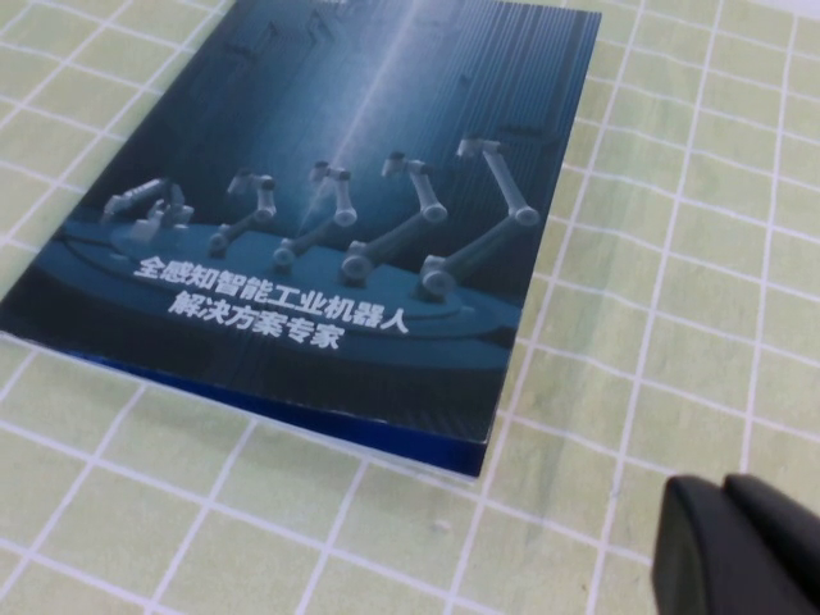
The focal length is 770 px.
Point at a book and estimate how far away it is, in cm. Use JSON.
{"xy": [303, 250], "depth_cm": 34.5}
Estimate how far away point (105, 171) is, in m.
0.371
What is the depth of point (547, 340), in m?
0.350
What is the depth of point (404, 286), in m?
0.337
